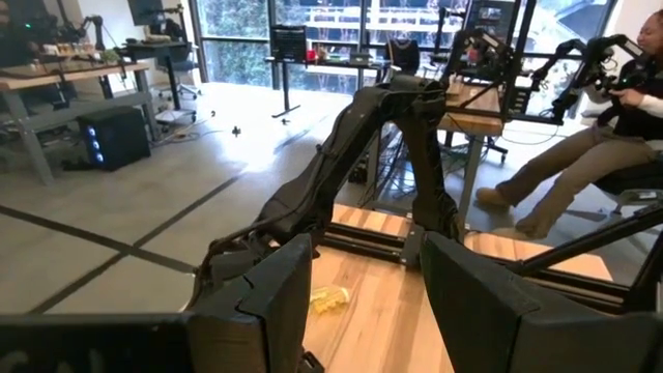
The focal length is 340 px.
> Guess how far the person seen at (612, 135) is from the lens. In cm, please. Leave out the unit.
174.6
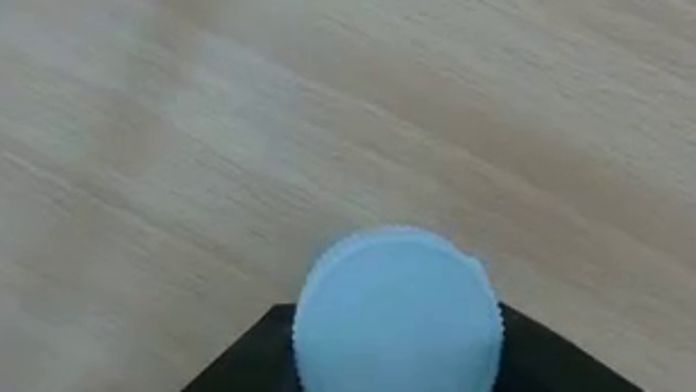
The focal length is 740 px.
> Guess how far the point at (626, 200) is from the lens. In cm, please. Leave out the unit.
16.2
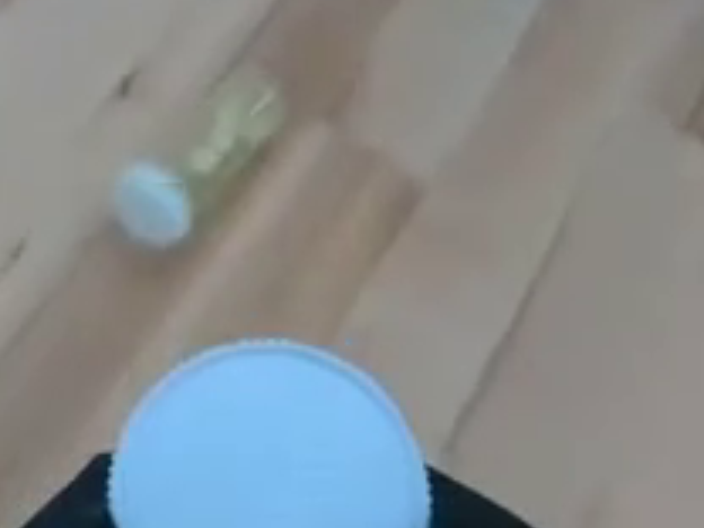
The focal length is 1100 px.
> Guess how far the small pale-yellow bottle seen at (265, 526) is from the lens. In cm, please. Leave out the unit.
8.6
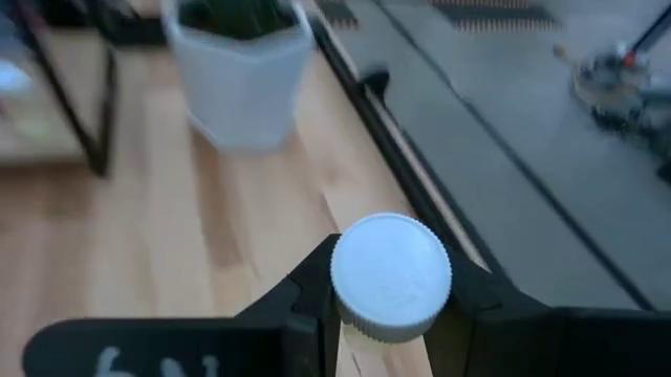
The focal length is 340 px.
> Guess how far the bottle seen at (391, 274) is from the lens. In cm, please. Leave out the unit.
6.9
